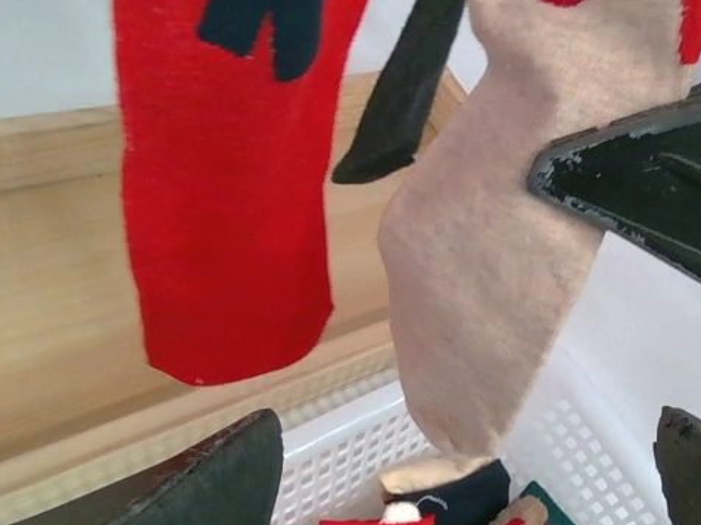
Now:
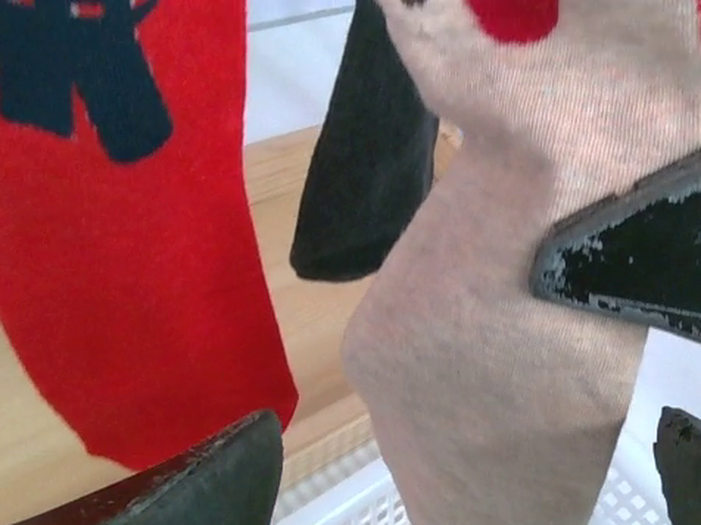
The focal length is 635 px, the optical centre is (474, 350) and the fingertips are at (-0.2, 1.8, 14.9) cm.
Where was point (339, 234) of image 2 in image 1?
[383, 142]
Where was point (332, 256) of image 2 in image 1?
[369, 162]
